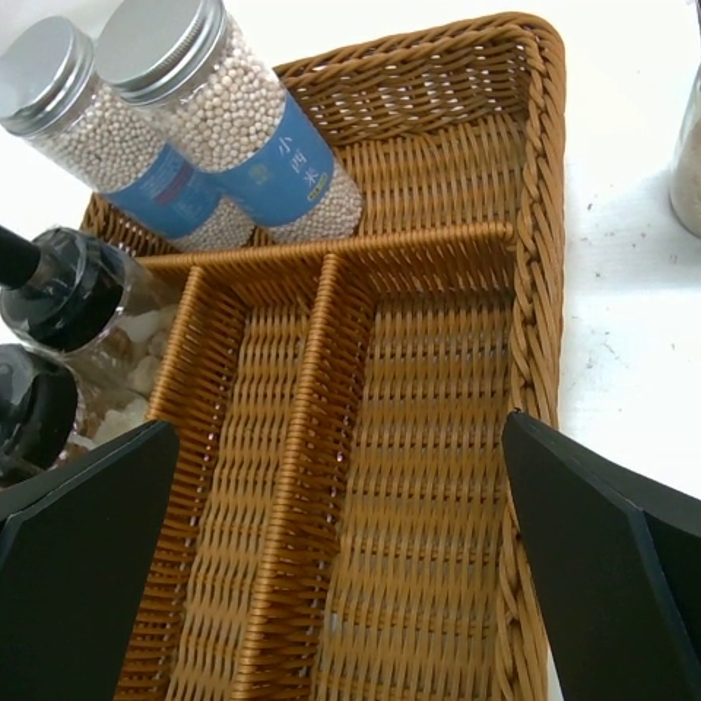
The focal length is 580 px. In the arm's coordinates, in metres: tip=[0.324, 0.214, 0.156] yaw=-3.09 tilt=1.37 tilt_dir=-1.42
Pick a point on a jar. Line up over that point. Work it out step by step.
Jar: pixel (181, 62)
Going straight down, the gripper lands at: (470, 517)
Gap right in the picture ≈ -0.056 m
Gap up in the picture ≈ 0.150 m
Picture right, in the arm's axes = (cos(yaw), sin(yaw)) = (cos(-3.09), sin(-3.09)) = (-0.999, -0.052)
Picture up, in the arm's axes = (-sin(yaw), cos(yaw)) = (0.052, -0.999)
Move = gap right × picture right + gap up × picture up = -0.056 × (-0.999, -0.052) + 0.150 × (0.052, -0.999) = (0.064, -0.147) m
New position = tip + move = (0.324, 0.214) + (0.064, -0.147) = (0.388, 0.067) m
Length of the move = √(0.064² + (-0.147)²) = 0.160 m
Already lined up (within 0.02 m)? 0.160 ≥ 0.02, so no
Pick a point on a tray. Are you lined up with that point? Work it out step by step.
Tray: pixel (341, 558)
Going straight down, the gripper lands at: (470, 517)
Gap right in the picture ≈ -0.064 m
Gap up in the picture ≈ -0.013 m
Picture right, in the arm's axes = (cos(yaw), sin(yaw)) = (cos(-3.09), sin(-3.09)) = (-0.999, -0.052)
Picture up, in the arm's axes = (-sin(yaw), cos(yaw)) = (0.052, -0.999)
Move = gap right × picture right + gap up × picture up = -0.064 × (-0.999, -0.052) + (-0.013) × (0.052, -0.999) = (0.063, 0.016) m
New position = tip + move = (0.324, 0.214) + (0.063, 0.016) = (0.387, 0.230) m
Length of the move = √(0.063² + 0.016²) = 0.065 m
Lined up (within 0.02 m)? 0.065 ≥ 0.02, so no
